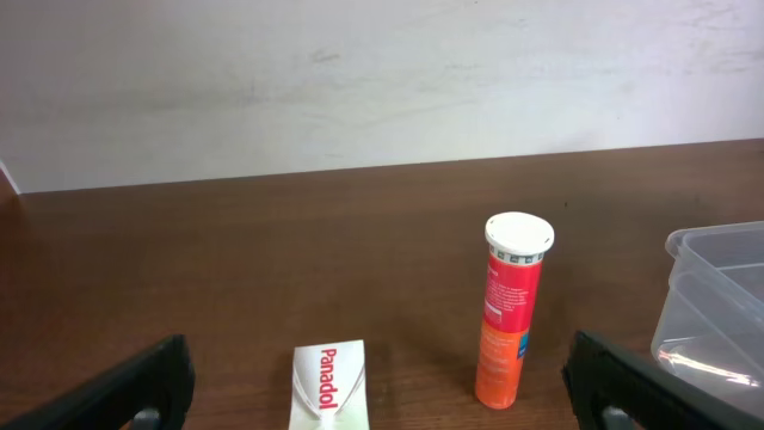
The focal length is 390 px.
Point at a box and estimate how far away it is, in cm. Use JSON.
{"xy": [327, 364], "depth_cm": 26.2}
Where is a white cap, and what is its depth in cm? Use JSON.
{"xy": [518, 233], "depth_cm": 20.0}
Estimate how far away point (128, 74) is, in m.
0.536
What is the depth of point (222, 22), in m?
0.512
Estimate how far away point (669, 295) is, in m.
0.261
